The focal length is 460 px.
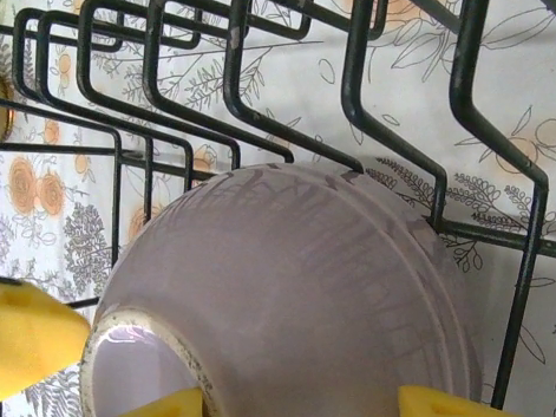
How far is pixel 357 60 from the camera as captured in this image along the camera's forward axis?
0.081 metres

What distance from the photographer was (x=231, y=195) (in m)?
0.114

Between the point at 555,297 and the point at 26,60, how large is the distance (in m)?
0.333

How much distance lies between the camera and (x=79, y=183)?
0.940ft

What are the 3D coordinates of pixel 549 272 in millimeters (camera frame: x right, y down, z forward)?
(80, 19, 131)

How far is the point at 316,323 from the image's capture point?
9.2 cm

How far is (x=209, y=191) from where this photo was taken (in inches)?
4.67

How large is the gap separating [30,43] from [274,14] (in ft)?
0.672

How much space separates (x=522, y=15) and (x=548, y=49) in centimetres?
1.3

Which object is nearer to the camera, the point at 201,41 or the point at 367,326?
the point at 367,326

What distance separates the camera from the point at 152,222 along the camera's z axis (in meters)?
0.121

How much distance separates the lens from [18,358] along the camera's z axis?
0.173 metres

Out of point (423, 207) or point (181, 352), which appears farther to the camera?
point (423, 207)

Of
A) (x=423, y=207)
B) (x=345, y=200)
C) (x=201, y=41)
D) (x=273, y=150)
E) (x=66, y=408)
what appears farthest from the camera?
(x=66, y=408)

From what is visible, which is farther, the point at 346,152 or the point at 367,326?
the point at 346,152

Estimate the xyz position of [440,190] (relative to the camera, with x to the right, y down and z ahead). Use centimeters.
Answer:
(5.2, -0.6, 14.5)

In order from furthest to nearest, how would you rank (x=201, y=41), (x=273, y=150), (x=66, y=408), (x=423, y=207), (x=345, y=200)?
(x=66, y=408), (x=201, y=41), (x=273, y=150), (x=423, y=207), (x=345, y=200)

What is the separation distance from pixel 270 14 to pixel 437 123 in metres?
0.084

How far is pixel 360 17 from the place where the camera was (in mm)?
79

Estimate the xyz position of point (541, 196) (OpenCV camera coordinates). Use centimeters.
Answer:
(7.4, -0.3, 12.6)

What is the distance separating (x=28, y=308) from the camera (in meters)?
0.172

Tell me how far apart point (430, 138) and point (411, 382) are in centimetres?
8.4

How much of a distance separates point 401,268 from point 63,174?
0.254 meters
